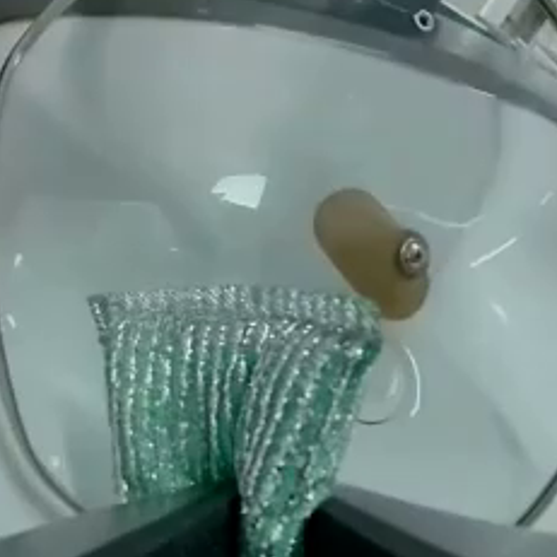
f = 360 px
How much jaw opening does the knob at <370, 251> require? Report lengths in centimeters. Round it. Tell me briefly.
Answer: The physical width of the knob at <370, 251> comes out to 4 centimeters.
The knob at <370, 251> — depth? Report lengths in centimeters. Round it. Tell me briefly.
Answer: The knob at <370, 251> appears at a camera distance of 15 centimeters.
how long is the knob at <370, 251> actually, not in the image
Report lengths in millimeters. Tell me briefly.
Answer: Lengthwise, the knob at <370, 251> comes in at around 67 millimeters.
